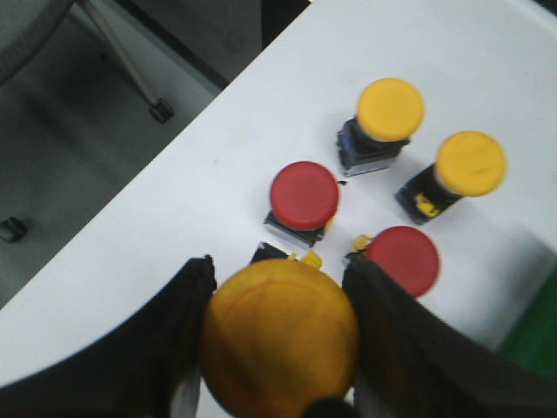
(1) To carry something from the yellow button at (392,109) over to the red button at (305,189), which direction in the camera image does the arm travel, right or left?
Solution: left
(2) If the yellow button at (392,109) were slid straight toward the red button at (305,189), would it move right or left across the image?
Solution: left
(3) If objects in the photo were listed from top to bottom, which of the yellow button at (392,109) or the red button at (305,189) would come later?
Solution: the red button
(4) If you crop this photo a little at a time from the bottom edge, which of the red button at (305,189) or the yellow button at (392,109) gets cut off first?
Solution: the red button
